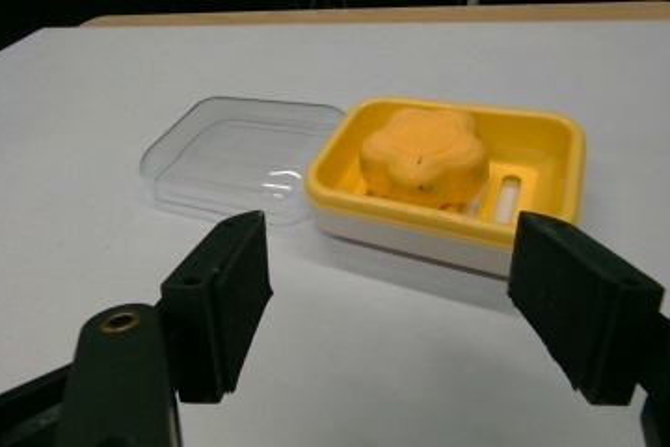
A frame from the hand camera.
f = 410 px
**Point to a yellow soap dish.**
x=544, y=176

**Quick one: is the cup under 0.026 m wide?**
I don't see the cup anywhere in the frame.

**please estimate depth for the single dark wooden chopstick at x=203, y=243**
This image doesn't seem to have a single dark wooden chopstick in it.

